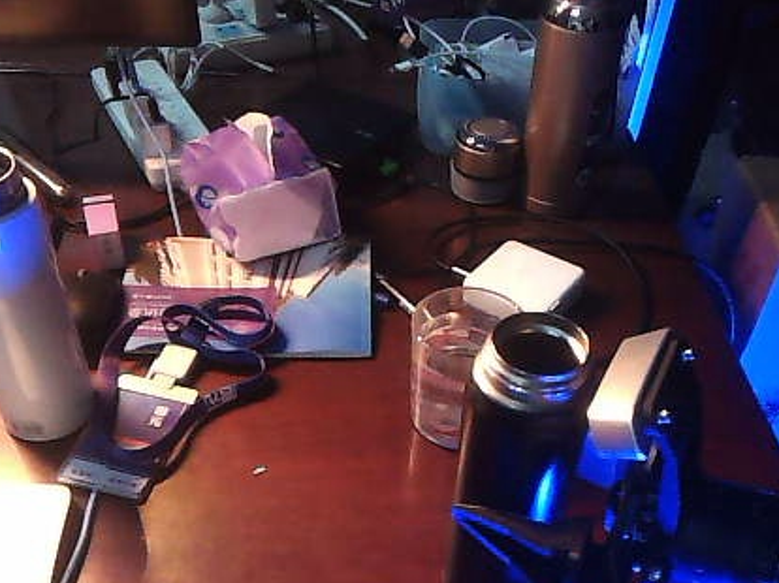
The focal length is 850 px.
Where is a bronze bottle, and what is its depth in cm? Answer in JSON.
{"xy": [572, 63], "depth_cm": 74.1}
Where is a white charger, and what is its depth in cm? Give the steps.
Position in the image: (522, 277)
Opposite edges: (484, 260), (569, 296)
Size in pixels = sqrt((569 - 484)^2 + (296 - 260)^2) = 92 px
Real size: about 8.0 cm
Depth = focal length * real size / size in pixels = 850 * 8.0 / 92 = 73.9 cm
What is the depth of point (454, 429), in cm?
60.1
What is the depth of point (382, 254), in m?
0.783
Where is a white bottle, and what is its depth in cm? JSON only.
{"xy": [2, 296], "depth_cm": 51.8}
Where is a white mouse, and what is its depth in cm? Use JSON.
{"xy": [6, 557], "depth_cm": 53.0}
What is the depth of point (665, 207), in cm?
85.6
